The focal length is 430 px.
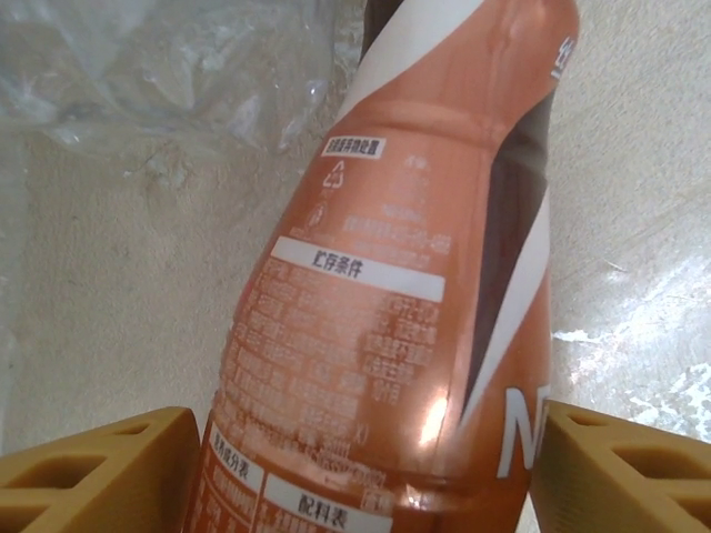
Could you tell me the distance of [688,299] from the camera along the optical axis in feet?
0.325

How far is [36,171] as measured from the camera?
11.9cm

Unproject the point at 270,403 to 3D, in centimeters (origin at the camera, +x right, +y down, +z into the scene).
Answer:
(-1.1, 1.8, 5.7)

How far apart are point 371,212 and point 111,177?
9.0 cm

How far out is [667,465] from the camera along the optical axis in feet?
0.220

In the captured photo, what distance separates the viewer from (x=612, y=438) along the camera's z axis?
0.071 meters

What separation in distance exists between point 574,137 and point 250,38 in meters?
0.074

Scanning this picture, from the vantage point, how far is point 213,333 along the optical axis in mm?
118

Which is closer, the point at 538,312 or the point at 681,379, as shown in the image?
the point at 538,312

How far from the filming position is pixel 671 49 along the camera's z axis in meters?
0.092

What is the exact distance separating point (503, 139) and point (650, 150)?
57 millimetres

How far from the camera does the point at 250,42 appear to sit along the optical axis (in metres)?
0.064

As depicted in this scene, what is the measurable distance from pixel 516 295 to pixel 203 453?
0.170 ft

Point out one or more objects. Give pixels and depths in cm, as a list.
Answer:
- orange label (389, 310): 5.6 cm

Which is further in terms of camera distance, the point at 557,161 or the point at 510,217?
the point at 557,161

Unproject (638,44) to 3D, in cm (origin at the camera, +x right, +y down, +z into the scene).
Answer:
(6.2, -4.7, 9.2)

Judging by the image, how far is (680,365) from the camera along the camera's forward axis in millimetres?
102

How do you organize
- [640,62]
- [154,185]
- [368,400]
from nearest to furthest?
[368,400] < [640,62] < [154,185]
